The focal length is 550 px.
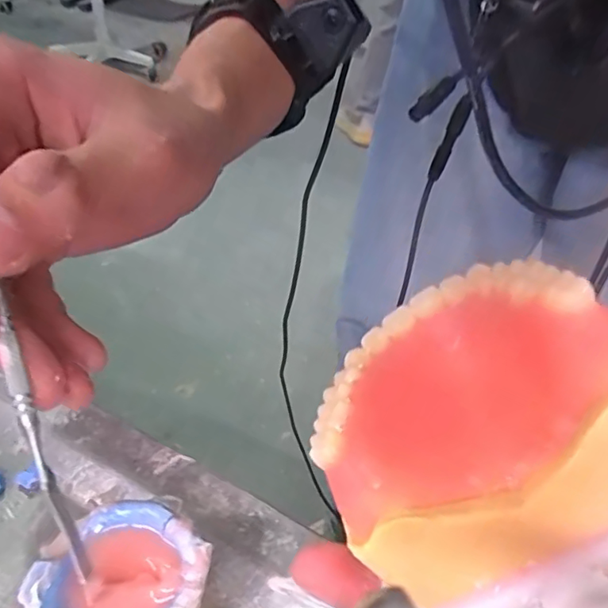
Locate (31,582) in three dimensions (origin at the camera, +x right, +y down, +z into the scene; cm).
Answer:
(-7.2, 7.3, 13.2)

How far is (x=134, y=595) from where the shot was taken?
0.443ft

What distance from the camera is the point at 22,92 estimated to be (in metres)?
0.163

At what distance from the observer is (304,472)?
1.071 meters

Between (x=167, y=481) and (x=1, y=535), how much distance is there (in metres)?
0.060

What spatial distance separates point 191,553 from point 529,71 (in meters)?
0.430

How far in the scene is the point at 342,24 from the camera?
0.936 ft

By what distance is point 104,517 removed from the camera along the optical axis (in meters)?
0.149

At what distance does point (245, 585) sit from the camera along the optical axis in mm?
163

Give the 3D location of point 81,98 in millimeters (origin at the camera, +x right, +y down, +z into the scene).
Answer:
(-67, -59, 173)

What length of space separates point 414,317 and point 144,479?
0.118m

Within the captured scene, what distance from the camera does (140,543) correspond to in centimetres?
14.8

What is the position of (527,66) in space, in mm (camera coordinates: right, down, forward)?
(163, -168, 439)

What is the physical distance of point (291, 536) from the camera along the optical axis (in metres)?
0.175

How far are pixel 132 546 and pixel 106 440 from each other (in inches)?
2.48

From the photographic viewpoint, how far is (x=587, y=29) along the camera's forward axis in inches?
15.10

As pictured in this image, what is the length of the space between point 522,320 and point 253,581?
0.400ft
